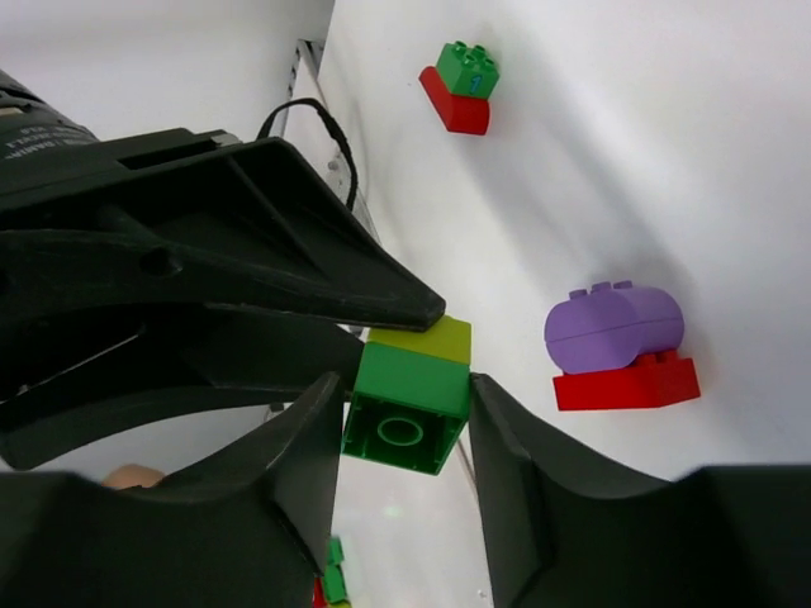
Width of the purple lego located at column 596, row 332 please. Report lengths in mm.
42 mm
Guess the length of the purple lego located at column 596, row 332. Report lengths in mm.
67 mm
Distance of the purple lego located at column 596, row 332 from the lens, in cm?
24.5 cm
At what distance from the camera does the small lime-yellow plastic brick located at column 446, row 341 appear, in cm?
15.1 cm
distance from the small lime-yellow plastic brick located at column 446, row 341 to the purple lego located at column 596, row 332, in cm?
12.3 cm
